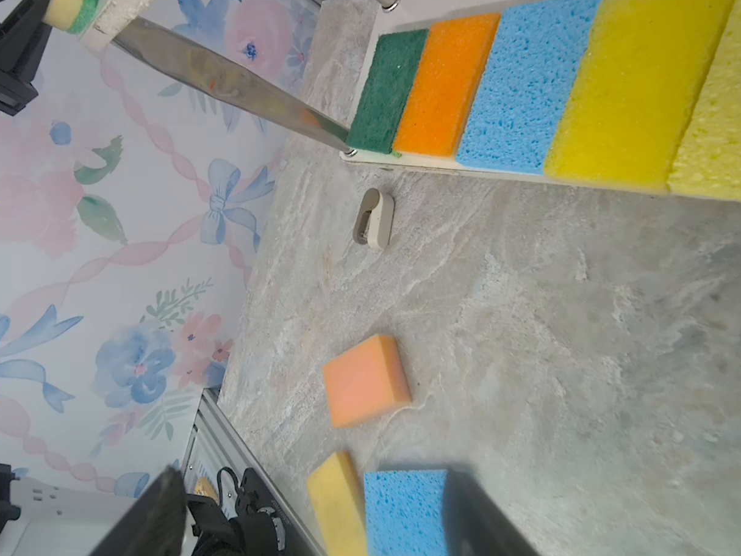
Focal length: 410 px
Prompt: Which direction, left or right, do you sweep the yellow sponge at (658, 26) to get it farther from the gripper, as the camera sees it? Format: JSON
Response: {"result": "right"}

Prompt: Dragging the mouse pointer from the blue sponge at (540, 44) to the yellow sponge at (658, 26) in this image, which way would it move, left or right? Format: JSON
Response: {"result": "right"}

